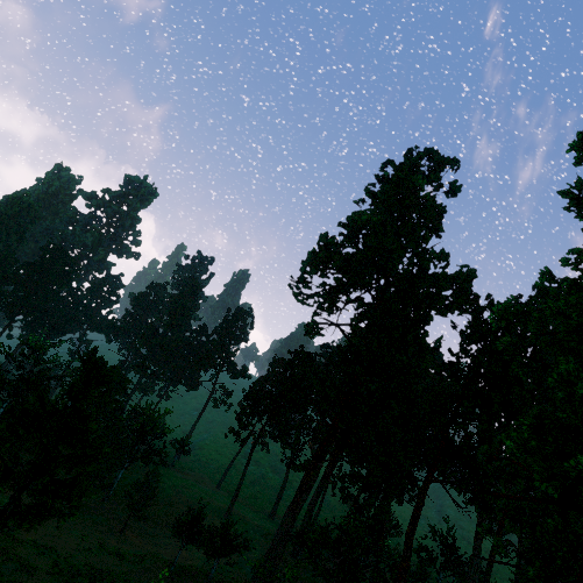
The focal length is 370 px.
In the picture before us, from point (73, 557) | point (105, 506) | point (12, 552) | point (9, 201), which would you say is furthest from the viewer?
point (9, 201)

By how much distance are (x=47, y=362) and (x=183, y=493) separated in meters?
23.5

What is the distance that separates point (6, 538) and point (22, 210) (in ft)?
240

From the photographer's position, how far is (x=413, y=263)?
40.3 m

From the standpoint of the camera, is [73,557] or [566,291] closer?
[566,291]

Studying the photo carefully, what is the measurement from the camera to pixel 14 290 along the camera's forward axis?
70095 millimetres

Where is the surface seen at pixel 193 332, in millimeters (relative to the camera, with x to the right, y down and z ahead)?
(-19679, 8449, 75819)

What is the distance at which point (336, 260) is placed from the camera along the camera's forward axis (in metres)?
40.6

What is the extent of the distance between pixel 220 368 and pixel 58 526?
121ft

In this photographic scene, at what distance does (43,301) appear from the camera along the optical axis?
72.1 m

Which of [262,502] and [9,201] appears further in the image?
[9,201]

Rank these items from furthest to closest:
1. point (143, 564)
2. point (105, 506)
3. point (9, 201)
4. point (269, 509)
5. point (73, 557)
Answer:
point (9, 201), point (269, 509), point (105, 506), point (143, 564), point (73, 557)

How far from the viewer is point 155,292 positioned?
260 ft

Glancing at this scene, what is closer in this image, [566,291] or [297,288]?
[566,291]

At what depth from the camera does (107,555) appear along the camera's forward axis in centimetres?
2811

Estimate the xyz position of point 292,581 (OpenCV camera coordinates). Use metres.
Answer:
(0.11, 17.90, 21.80)

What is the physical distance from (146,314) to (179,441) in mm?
29913

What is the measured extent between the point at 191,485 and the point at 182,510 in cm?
1033

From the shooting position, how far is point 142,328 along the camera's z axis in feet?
246

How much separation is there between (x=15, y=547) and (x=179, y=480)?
3230 cm

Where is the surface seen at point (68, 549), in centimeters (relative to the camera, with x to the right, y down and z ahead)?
(-1611, 1872, 2618)

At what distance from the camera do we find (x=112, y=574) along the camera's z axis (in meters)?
25.1

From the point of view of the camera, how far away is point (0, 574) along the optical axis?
64.4ft
